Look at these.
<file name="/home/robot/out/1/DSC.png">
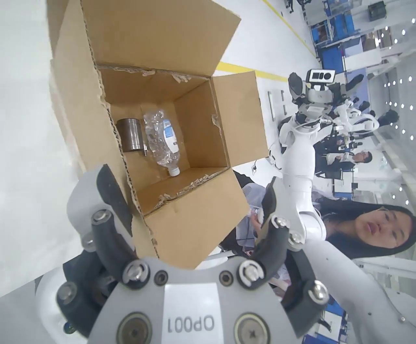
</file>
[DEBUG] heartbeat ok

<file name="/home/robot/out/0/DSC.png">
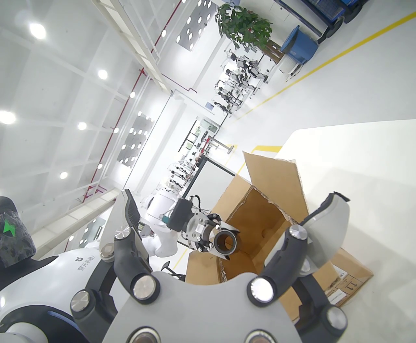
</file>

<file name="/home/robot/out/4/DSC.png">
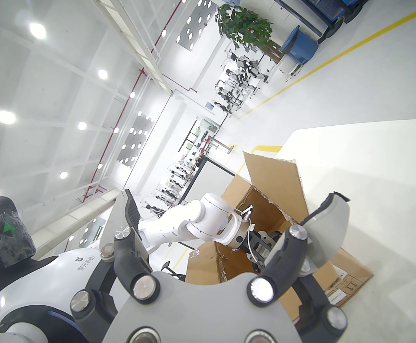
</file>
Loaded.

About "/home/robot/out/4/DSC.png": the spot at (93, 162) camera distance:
4.243 m
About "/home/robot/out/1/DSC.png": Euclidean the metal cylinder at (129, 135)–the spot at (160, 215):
0.202 m
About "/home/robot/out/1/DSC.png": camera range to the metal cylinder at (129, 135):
0.349 m
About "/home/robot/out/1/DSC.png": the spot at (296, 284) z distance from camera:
0.070 m
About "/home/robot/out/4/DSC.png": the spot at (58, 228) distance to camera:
3.344 m
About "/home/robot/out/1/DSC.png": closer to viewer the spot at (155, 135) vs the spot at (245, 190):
The spot at (155, 135)
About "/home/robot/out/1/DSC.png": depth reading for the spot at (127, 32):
0.193 m
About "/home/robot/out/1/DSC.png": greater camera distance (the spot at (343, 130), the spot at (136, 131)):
The spot at (343, 130)
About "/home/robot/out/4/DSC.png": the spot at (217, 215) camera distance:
0.351 m
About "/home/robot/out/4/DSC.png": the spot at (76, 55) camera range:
2.445 m
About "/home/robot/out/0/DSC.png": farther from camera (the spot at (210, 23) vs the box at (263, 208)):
The spot at (210, 23)
